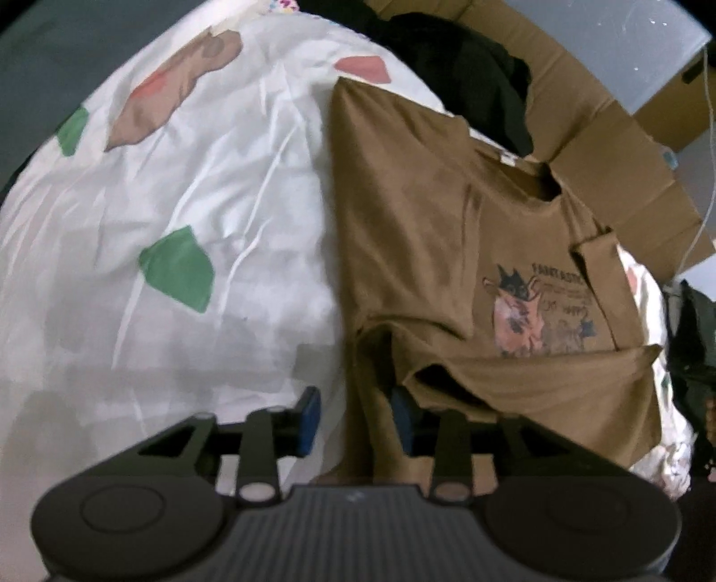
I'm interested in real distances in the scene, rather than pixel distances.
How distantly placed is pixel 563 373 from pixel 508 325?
0.318ft

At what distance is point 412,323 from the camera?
23.8cm

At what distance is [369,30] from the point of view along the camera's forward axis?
381mm

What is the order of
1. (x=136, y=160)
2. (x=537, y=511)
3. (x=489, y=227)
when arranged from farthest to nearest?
(x=489, y=227) > (x=136, y=160) > (x=537, y=511)

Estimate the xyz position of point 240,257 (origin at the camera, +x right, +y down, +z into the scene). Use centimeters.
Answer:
(-7.9, -4.0, 22.0)

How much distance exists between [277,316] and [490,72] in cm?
44.7

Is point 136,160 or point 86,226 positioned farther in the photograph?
point 136,160

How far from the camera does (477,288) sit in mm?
295

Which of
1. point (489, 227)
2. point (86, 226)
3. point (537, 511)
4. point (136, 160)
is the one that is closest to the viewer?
point (537, 511)

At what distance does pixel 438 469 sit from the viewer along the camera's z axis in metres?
0.068

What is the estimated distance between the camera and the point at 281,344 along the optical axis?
0.205 m

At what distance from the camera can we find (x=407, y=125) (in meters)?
0.306

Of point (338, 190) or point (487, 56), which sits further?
point (487, 56)

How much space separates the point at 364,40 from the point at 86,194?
14.05 inches

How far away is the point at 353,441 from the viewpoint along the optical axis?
19.7 centimetres

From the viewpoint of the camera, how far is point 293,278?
0.226 m

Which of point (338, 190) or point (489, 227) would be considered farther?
point (489, 227)

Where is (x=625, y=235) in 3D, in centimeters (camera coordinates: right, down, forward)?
(59.9, -17.5, 53.2)

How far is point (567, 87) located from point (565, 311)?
1.357ft

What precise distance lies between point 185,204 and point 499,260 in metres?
0.301

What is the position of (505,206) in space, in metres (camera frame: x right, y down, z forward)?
(0.186, -0.133, 0.360)

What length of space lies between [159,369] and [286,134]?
21.7cm

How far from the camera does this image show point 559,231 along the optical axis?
399 millimetres
